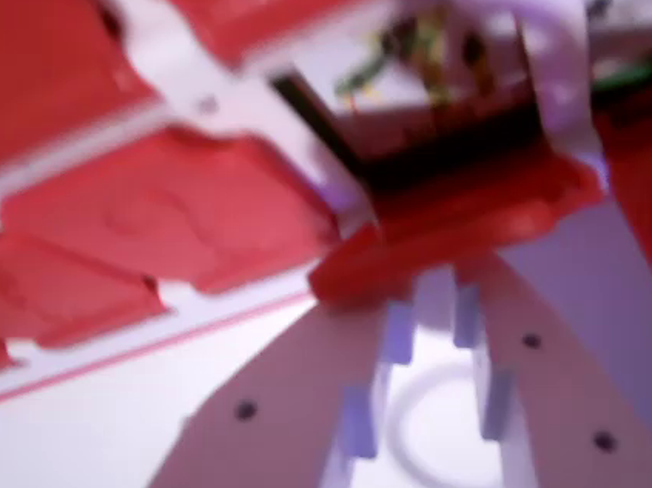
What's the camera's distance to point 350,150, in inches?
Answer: 2.9 inches
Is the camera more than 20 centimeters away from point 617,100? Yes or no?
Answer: no
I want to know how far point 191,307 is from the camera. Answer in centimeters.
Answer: 9.3 centimeters
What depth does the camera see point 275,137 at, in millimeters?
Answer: 61 millimeters
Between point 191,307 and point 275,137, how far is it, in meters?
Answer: 0.042 meters
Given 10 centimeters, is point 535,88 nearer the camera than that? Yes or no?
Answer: yes
